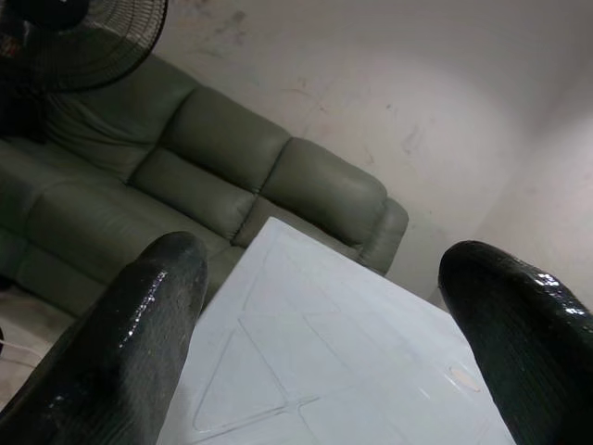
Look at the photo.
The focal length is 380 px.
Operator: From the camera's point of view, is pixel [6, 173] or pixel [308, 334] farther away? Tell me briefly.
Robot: Pixel [6, 173] is the more distant one.
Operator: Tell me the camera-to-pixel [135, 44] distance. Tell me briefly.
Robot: Around 808 millimeters.
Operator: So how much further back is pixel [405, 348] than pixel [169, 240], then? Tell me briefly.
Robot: Something like 462 millimeters.
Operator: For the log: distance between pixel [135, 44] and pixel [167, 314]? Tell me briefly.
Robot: Estimated: 904 millimeters.
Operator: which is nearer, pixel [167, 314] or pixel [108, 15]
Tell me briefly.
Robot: Pixel [167, 314] is nearer the lens.
